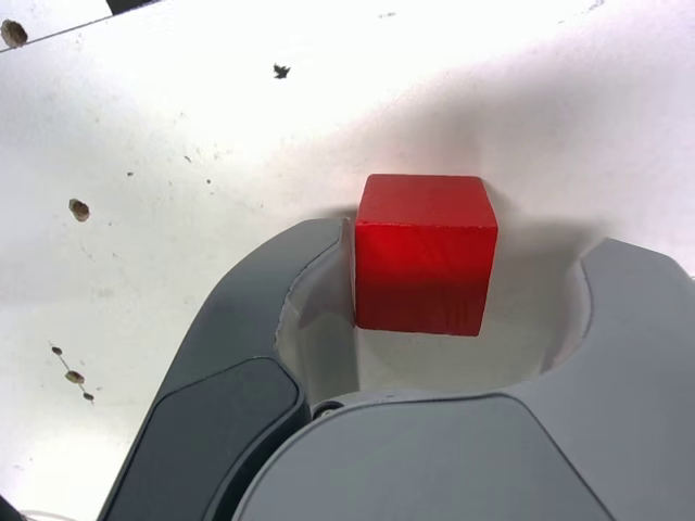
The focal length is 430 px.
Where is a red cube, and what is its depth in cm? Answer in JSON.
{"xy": [426, 233], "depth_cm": 11.7}
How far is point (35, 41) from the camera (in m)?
0.15
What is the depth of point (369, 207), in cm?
12.8
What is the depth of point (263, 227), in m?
0.17
